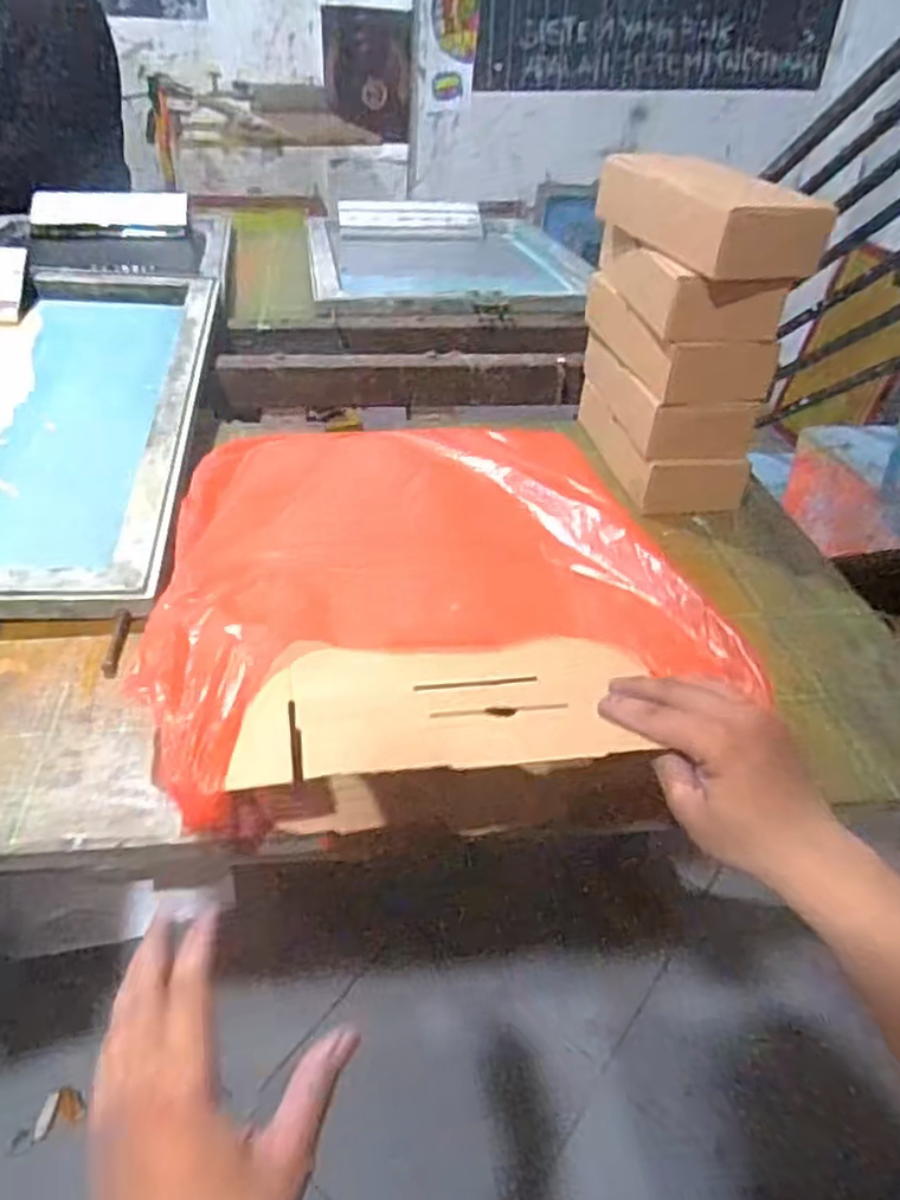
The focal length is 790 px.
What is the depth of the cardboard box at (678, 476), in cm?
89.3
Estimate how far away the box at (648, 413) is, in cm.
86.8
